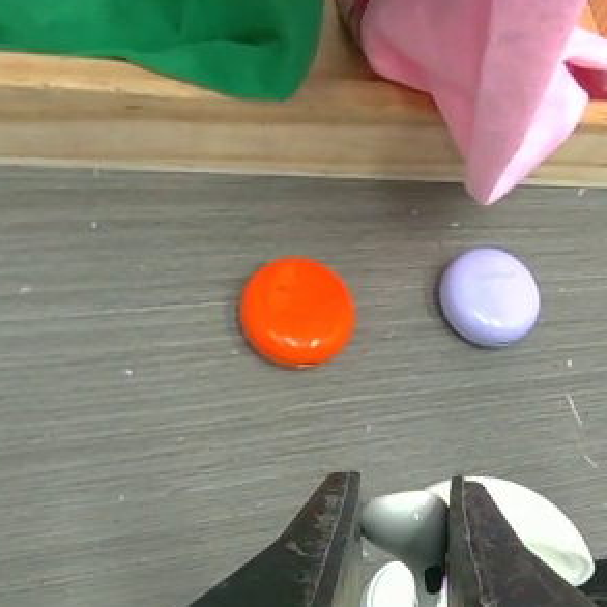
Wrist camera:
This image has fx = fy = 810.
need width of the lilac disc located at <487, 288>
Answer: roughly 4.8cm
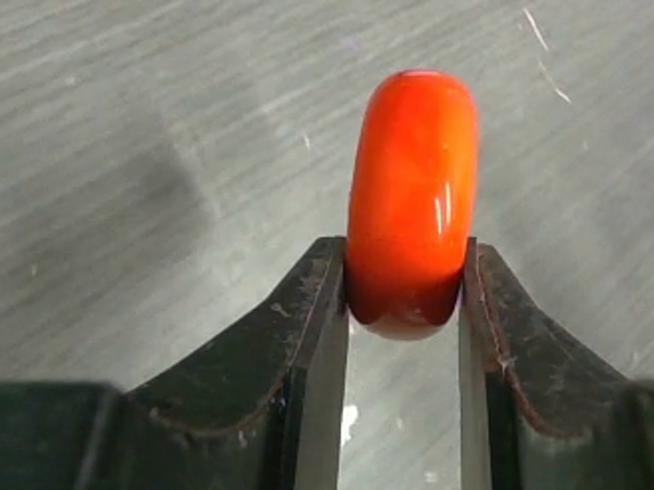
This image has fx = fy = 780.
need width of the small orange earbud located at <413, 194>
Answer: roughly 1.9cm
